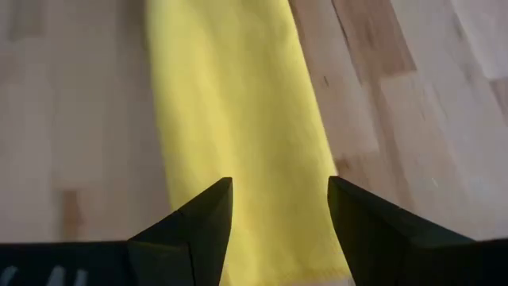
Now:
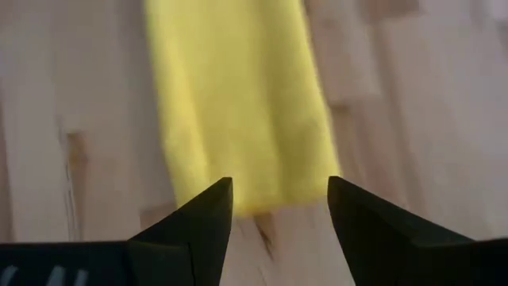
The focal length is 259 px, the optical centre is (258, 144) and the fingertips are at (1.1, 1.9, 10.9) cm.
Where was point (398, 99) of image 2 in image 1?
[396, 154]
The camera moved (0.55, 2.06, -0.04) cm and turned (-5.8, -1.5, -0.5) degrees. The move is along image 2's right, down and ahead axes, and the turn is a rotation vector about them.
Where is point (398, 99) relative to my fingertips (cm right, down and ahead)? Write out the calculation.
In image 1: (396, 154)
Lens distortion: small
Without the rotation = (396, 154) rotated by (5.8, 1.5, 0.5) degrees = (405, 129)
Disparity in y = 129 - 99 = 30 px
Pixels from centre = 129 - 144 = -15 px
Depth = (focal length × move down - pixels from centre × move ahead) / disparity = (259 × 2.06 - (-15) × (-0.04)) / 30 = (533.54 - 0.6) / 30 = 532.94 / 30 = 17.8 cm
Right of the camera = (x - centre x) × depth / focal length = (398 - 258) × 17.8 / 259 = 9.6 cm
Down from the camera = (y - centre y) × depth / focal length = (99 - 144) × 17.8 / 259 = -3.1 cm
From the fingertips = (right, down, depth) - fingertips = (9.6, -3.1, 17.8) - (1.1, 1.9, 10.9) = (8.5, -5.0, 6.9) cm
Between the fingers? no
